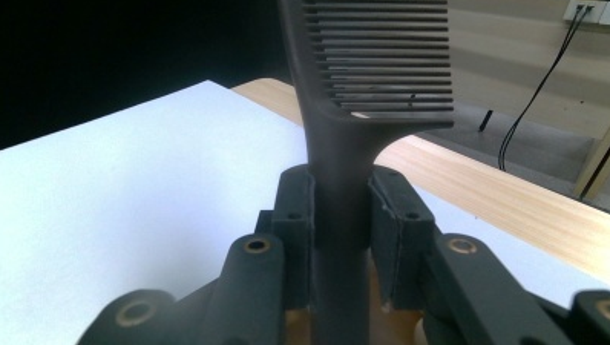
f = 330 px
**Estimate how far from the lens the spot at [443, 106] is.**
8.0 centimeters, roughly.

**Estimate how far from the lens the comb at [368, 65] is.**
8.0 centimeters, roughly.

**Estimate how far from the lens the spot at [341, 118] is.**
7.8 centimeters, roughly.

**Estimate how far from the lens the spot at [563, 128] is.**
112.7 centimeters, roughly.

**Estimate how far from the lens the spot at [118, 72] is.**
86.3 centimeters, roughly.

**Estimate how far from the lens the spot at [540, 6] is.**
101.2 centimeters, roughly.

